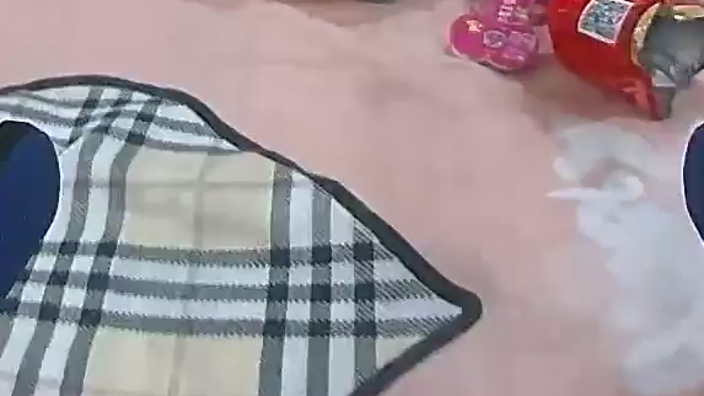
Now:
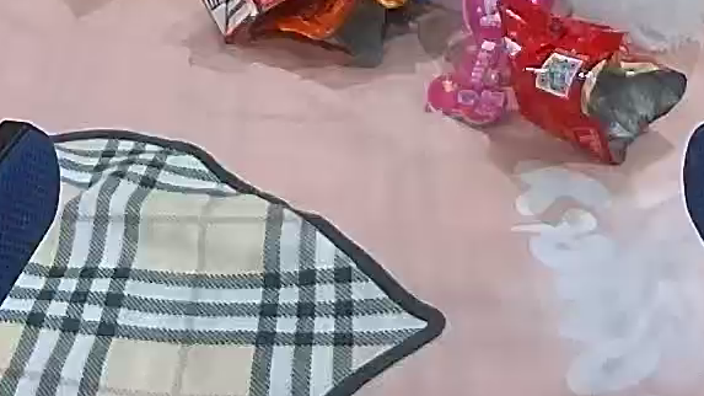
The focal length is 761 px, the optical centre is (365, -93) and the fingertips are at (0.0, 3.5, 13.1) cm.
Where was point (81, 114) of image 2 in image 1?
[61, 59]
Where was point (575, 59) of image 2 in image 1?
[624, 0]
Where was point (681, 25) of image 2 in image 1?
out of view
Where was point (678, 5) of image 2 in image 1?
out of view
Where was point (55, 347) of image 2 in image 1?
[32, 339]
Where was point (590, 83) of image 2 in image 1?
[642, 26]
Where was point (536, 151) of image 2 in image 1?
[574, 103]
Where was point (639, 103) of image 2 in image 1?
[683, 51]
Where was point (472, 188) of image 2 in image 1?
[505, 147]
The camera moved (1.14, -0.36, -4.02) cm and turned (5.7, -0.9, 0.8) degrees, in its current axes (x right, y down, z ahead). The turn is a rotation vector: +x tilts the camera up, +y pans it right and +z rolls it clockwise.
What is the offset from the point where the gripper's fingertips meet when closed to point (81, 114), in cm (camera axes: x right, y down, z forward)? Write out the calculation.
In image 1: (61, 59)
Lens distortion: too large to triangulate
Depth ≈ 31.7 cm
Right of the camera ≈ -12.8 cm
Down from the camera ≈ 9.4 cm
From the fingertips = (right, down, depth) − fingertips = (-12.8, 9.4, 31.7) − (0.0, 3.5, 13.1) = (-12.8, 5.9, 18.6) cm
If I closed now, would that point be between the fingertips? no
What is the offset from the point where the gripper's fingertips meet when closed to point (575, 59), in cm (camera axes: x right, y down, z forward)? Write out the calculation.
In image 1: (624, 0)
Lens distortion: small
With the camera's turn undone = (624, 0) rotated by (-5.7, 0.9, -0.8) degrees = (644, 75)
Parallax in x = 644 − 575 = 69 px
Pixels from centre = 644 − 365 = 279 px
Depth = (focal length × move right − pixels from centre × move ahead) ÷ parallax = (761 × 1.14 − 279 × (-4.02)) ÷ 69 = (867.54 − (-1121.58)) ÷ 69 = 1989.12 ÷ 69 = 28.8 cm
Right of the camera ≈ 8.3 cm
Down from the camera ≈ 6.0 cm
From the fingertips = (right, down, depth) − fingertips = (8.3, 6.0, 28.8) − (0.0, 3.5, 13.1) = (8.3, 2.5, 15.7) cm
If I closed now, would that point be between the fingertips? no
